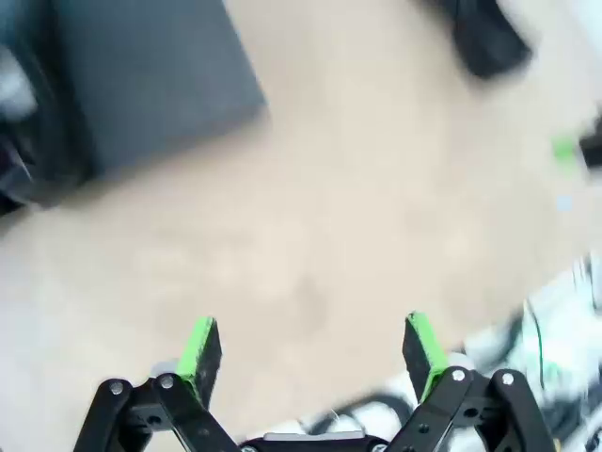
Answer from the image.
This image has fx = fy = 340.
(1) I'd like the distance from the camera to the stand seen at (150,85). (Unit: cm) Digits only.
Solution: 23.5
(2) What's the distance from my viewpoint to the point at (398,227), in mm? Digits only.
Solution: 330
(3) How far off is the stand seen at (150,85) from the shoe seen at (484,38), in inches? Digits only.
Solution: 13.1
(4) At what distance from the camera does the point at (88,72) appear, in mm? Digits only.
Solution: 219
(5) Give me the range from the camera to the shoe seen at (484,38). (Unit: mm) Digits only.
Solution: 286
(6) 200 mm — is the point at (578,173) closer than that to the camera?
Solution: Nope
